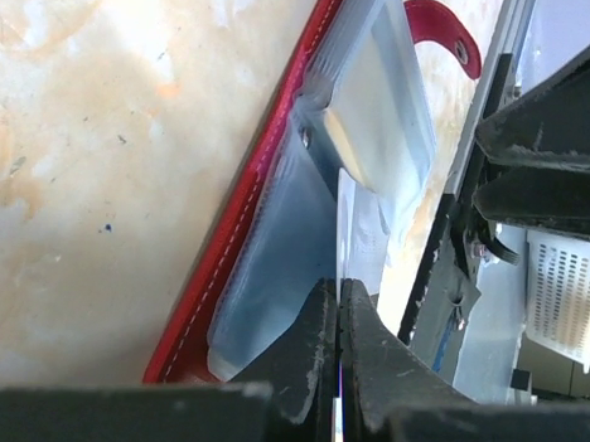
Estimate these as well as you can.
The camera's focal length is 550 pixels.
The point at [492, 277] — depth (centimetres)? It's 51.5 centimetres away.
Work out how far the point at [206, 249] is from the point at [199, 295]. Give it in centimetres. Just about 1.1 centimetres.
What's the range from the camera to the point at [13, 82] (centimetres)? About 8.6 centimetres.
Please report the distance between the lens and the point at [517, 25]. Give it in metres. Its depth is about 0.503 metres.
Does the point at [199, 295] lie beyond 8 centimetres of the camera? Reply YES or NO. YES.
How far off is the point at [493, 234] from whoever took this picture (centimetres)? Looks like 38.5 centimetres.
